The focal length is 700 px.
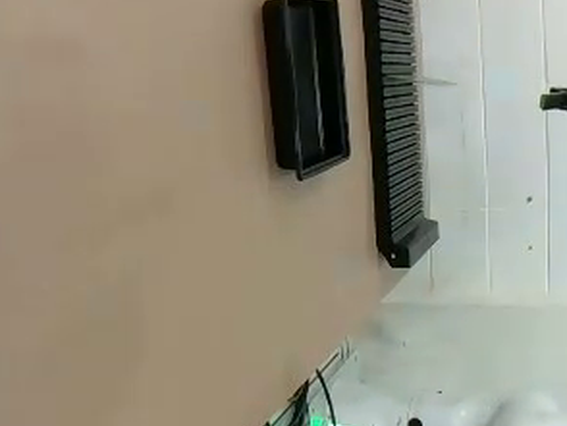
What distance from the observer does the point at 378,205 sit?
0.963 meters

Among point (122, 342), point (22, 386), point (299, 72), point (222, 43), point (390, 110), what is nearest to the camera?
point (22, 386)

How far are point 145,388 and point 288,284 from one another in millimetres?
251

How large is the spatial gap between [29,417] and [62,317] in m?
0.066

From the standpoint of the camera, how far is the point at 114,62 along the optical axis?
0.468 m

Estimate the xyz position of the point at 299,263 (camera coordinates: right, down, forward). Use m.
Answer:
(0.017, 0.053, 0.740)

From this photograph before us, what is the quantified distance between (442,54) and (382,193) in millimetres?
1260

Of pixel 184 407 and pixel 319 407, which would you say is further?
pixel 319 407

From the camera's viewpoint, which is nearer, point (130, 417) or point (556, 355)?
point (130, 417)

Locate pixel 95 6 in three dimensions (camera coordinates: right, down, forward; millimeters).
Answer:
(-127, -139, 445)

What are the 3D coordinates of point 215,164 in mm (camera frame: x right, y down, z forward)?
(-58, -41, 586)

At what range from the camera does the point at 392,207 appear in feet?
3.158

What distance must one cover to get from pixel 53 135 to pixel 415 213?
2.421ft

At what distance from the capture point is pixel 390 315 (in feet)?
7.477

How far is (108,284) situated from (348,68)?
1.630 ft

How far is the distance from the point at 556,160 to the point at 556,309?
460 millimetres

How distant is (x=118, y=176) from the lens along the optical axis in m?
0.473

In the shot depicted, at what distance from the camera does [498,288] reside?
2.113m

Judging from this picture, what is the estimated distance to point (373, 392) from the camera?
115.5cm

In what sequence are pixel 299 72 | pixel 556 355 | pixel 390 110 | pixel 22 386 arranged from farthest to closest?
pixel 556 355 → pixel 390 110 → pixel 299 72 → pixel 22 386

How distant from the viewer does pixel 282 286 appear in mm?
701

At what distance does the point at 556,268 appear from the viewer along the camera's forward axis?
202.2cm

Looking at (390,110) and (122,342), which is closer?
(122,342)
